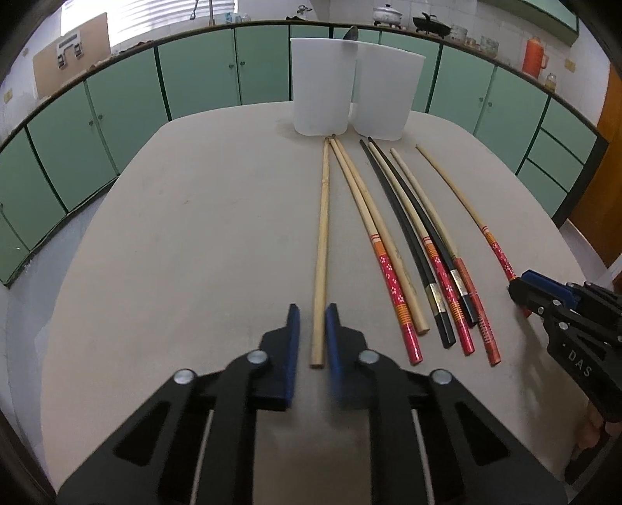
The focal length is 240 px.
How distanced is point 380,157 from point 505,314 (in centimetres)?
18.8

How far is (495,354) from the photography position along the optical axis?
0.337ft

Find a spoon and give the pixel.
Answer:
[350,33]

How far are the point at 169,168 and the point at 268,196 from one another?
13.6cm

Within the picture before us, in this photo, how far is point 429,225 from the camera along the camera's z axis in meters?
0.17

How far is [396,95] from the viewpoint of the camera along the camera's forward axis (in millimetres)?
215

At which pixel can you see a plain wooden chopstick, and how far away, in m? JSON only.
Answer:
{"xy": [322, 241], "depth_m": 0.155}

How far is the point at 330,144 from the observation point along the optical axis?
248mm

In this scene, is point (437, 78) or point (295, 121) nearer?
point (295, 121)

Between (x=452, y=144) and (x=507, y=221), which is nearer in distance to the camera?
(x=507, y=221)

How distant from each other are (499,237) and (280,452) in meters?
0.23

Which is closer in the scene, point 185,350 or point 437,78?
point 185,350

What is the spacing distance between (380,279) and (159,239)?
0.529 feet

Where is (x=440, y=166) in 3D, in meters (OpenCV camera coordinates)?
(0.148, -0.103, 0.236)

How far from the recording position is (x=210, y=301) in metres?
0.13

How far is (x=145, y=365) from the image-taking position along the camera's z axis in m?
0.10

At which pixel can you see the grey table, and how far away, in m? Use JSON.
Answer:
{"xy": [175, 241], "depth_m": 0.156}

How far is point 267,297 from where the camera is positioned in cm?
13.2

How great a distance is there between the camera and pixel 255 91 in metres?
1.34

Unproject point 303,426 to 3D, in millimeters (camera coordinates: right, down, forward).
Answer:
(-4, 79, 90)
